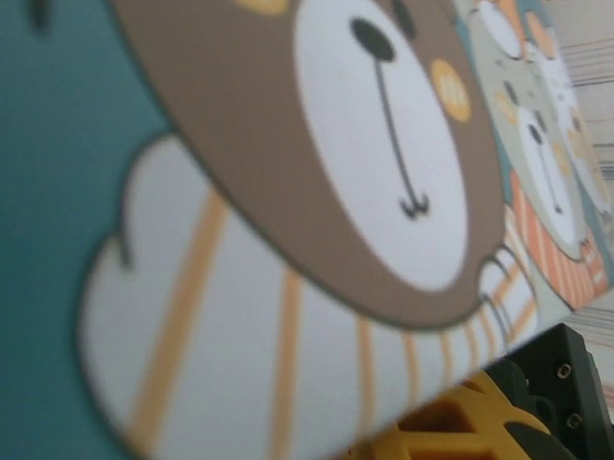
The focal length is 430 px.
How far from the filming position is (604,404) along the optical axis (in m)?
0.13

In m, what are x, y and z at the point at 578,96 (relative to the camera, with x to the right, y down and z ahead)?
(0.332, -0.164, 0.527)

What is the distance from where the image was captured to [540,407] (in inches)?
4.86

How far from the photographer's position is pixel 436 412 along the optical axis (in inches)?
2.83

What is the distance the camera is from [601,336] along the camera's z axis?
0.57 metres

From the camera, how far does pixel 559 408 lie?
0.417ft

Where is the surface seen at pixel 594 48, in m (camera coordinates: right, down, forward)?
(0.339, -0.214, 0.507)

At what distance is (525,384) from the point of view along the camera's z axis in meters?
0.12

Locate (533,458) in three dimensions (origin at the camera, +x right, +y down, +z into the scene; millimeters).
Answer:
(29, 29, 56)

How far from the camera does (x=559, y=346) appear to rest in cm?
14.0

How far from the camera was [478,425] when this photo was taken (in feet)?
0.21

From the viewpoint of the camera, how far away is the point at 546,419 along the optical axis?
123 millimetres
